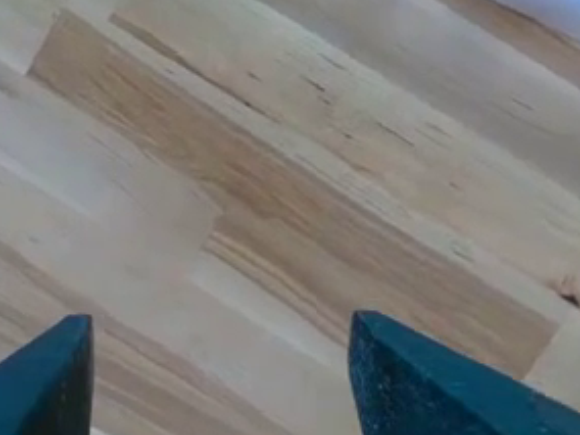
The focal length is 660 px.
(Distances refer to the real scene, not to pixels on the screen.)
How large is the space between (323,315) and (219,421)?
0.246 feet

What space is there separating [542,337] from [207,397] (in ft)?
0.55

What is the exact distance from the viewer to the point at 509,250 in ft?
1.15

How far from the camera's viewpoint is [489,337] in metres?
0.35

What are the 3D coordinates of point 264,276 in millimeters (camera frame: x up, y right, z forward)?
(-29, -14, 333)

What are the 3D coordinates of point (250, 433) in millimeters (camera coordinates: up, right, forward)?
(-109, -21, 334)

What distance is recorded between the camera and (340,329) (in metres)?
0.34

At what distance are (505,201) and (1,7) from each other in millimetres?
268

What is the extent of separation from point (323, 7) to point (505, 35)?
0.293ft

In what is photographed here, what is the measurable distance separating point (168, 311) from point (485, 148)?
0.17 metres

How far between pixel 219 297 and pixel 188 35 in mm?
131

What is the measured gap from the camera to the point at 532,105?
1.145ft

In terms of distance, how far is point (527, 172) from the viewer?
35.0cm

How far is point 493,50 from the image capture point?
346mm

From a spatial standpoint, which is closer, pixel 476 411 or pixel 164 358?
pixel 476 411

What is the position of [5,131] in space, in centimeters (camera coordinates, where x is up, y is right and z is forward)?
(4.3, -14.2, 31.2)

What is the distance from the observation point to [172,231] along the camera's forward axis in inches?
12.82

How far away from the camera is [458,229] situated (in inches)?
13.61

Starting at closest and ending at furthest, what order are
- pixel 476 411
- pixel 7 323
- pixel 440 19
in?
1. pixel 476 411
2. pixel 7 323
3. pixel 440 19

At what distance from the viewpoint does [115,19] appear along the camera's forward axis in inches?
12.54

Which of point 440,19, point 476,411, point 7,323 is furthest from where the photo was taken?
point 440,19

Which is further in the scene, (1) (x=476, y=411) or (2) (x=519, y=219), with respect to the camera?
(2) (x=519, y=219)

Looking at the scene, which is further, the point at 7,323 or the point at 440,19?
the point at 440,19
